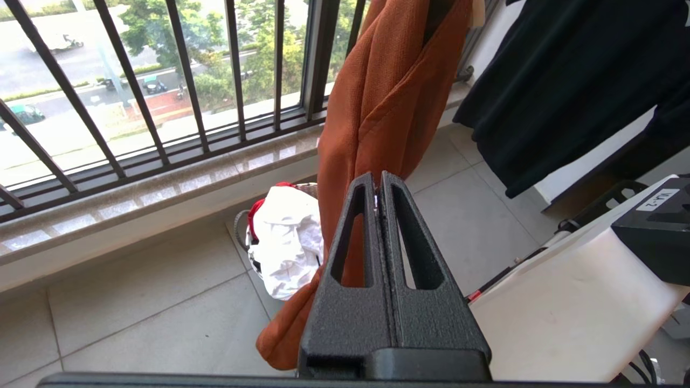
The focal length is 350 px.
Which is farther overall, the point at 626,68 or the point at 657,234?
the point at 626,68

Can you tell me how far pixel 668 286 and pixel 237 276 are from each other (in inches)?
42.88

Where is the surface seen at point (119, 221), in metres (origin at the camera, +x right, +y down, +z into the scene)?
(-0.615, 0.054, 0.932)

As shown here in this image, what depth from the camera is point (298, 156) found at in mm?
1128

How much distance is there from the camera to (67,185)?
856 millimetres

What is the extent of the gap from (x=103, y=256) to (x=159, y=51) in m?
0.619

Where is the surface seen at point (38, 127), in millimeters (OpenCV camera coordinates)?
(-697, -165, 773)

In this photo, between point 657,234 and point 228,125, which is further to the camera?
point 228,125

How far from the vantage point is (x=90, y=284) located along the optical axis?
3.285 feet

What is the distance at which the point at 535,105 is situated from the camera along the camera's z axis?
0.837 meters

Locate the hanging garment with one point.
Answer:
[378, 108]

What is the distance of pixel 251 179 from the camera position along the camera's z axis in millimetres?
1117

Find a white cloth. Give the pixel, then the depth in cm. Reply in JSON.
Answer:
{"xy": [282, 237], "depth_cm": 90.0}

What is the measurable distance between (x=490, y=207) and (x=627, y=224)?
139.4 centimetres

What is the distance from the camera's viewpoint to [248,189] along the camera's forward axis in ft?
3.793

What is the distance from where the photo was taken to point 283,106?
111.3 cm

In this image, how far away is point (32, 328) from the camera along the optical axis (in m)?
0.925

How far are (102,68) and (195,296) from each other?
670 mm

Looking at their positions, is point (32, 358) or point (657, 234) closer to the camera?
point (657, 234)
